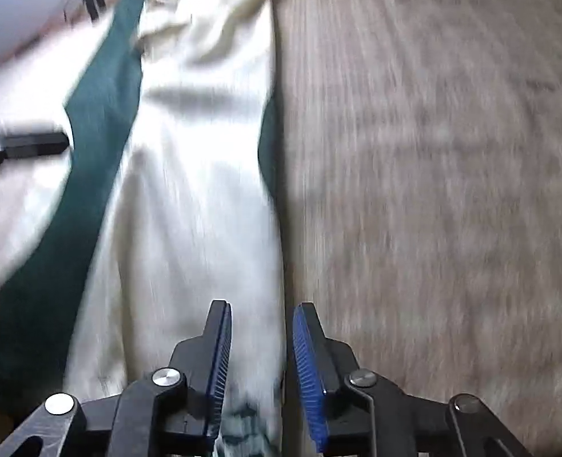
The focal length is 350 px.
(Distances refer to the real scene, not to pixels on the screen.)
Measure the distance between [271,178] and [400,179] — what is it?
0.08m

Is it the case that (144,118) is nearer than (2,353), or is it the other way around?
(2,353)

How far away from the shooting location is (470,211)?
180 millimetres

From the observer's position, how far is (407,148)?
206 mm

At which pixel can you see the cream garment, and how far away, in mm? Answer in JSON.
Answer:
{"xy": [195, 177], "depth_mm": 216}

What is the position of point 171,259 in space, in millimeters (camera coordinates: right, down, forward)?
(-61, 18, 190)

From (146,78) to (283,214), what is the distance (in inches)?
7.66

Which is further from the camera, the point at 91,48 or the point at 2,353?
the point at 91,48

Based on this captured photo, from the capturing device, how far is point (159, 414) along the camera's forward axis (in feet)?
0.21

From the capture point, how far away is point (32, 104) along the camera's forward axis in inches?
13.66

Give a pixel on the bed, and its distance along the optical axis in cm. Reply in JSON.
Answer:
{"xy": [452, 165], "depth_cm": 19.4}

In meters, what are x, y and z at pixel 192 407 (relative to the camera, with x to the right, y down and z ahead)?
(-0.019, 0.041, 0.071)

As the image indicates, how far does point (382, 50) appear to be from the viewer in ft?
0.83

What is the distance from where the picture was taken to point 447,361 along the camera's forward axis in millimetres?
154

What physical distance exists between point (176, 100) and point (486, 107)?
236 millimetres

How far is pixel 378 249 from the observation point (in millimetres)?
185

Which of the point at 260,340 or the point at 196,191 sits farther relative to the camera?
the point at 196,191

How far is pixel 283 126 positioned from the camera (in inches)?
9.27

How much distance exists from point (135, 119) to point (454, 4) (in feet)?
1.07
